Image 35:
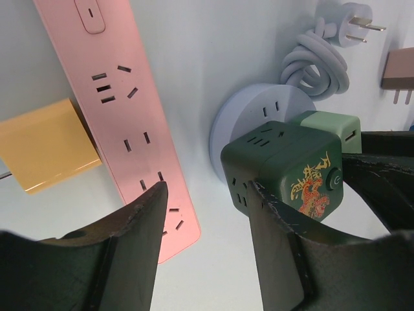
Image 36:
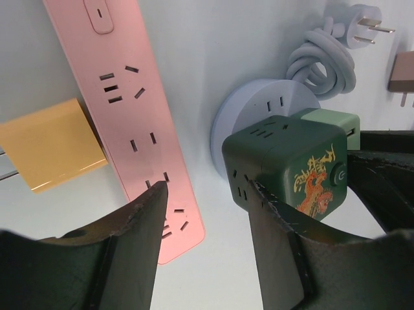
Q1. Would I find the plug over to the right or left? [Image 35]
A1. right

